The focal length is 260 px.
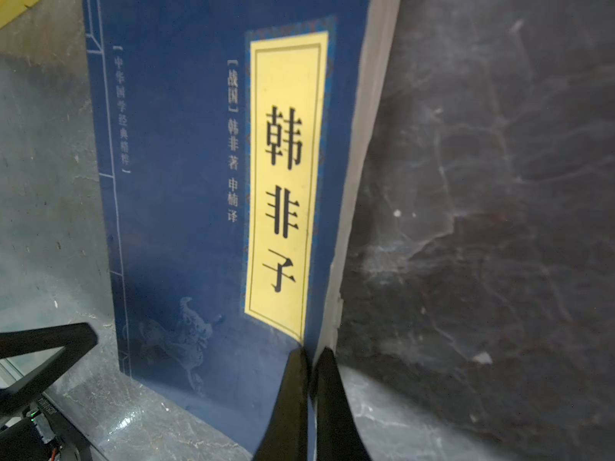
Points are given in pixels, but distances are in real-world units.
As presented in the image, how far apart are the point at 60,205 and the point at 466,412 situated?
280mm

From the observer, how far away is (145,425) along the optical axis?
212 mm

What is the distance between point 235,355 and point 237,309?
22mm

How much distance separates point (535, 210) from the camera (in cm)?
6.3

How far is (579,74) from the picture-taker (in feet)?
0.18

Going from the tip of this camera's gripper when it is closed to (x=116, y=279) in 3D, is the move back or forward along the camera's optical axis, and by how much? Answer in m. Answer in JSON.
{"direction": "forward", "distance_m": 0.053}

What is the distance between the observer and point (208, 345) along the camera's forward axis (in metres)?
0.12

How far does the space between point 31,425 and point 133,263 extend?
382 millimetres

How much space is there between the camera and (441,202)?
7.3 centimetres

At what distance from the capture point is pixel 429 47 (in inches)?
2.58

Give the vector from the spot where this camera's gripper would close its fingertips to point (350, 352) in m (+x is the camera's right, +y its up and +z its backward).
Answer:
(0.014, 0.005, -0.003)

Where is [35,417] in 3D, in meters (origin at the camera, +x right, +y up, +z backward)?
(-0.346, -0.223, -0.342)

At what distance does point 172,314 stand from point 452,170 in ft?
0.44

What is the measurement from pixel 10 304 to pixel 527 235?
0.54 metres

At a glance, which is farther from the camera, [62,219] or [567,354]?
[62,219]

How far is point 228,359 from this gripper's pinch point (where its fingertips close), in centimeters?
4.4

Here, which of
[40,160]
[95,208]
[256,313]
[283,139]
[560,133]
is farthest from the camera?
[40,160]

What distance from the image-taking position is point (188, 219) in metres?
0.11

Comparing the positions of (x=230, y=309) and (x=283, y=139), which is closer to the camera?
(x=283, y=139)

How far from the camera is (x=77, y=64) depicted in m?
0.15

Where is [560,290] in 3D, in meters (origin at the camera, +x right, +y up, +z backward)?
(0.064, -0.014, -0.064)

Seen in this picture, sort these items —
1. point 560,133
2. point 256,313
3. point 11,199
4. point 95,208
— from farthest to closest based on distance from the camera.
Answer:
point 11,199 → point 95,208 → point 256,313 → point 560,133

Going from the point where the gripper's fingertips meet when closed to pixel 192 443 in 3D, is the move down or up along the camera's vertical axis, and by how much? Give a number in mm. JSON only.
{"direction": "down", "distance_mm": 85}

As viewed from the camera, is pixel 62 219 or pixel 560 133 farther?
pixel 62 219

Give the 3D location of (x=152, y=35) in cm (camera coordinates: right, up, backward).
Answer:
(-6.0, 7.0, -9.9)

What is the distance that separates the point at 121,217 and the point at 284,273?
9.7 centimetres

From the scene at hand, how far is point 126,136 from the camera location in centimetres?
11.8
